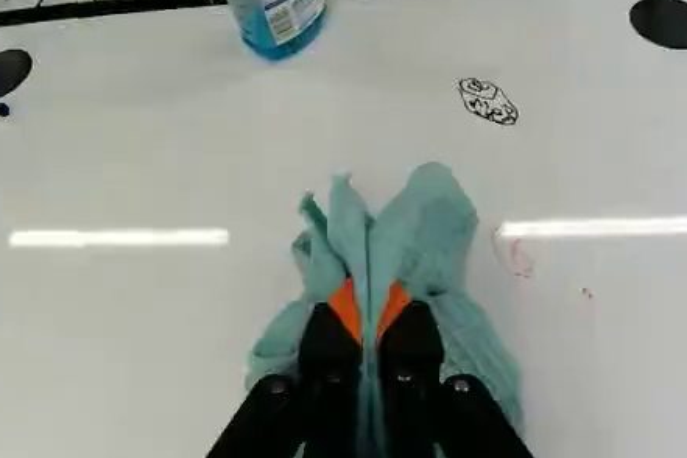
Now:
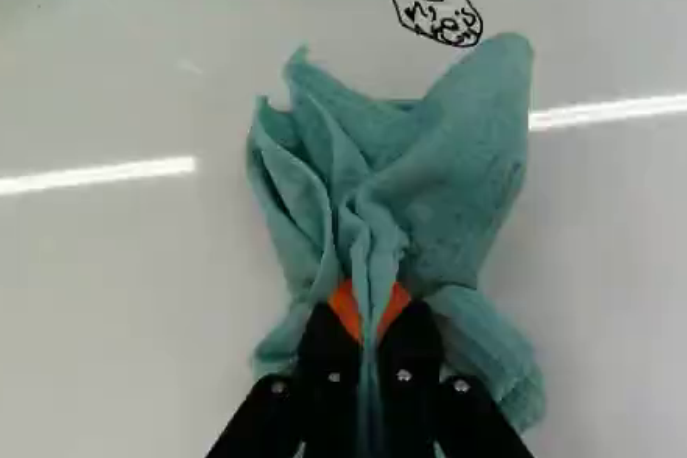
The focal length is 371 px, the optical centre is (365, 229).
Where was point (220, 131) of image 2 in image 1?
[348, 160]
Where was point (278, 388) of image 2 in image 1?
on the gripper
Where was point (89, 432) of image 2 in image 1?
[239, 339]
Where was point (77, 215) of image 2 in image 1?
[249, 201]
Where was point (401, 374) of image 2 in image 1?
moved
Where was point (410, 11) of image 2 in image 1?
[472, 103]
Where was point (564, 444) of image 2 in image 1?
[579, 373]
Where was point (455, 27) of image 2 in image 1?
[500, 113]
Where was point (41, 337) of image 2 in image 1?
[214, 274]
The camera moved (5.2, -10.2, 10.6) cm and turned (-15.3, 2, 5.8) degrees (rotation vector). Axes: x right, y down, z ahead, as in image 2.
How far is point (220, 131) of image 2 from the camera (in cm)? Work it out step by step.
Match in image 1: (348, 160)
Lens distortion: small
With the camera's turn undone = (348, 160) rotated by (15.3, -2, -5.8) degrees = (320, 52)
Parallax in x = 320 - 220 = 100 px
Pixels from centre = 320 - 365 = -45 px
Depth = (focal length × move right - pixels from centre × move ahead) / parallax = (371 × 5.2 - (-45) × 10.6) / 100 = (1929.2 - (-477)) / 100 = 2406.2 / 100 = 24.1 cm
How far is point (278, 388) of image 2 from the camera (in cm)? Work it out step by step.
Match in image 1: it moves with the camera, so can't triangulate
Depth by eye ≈ 12.3 cm
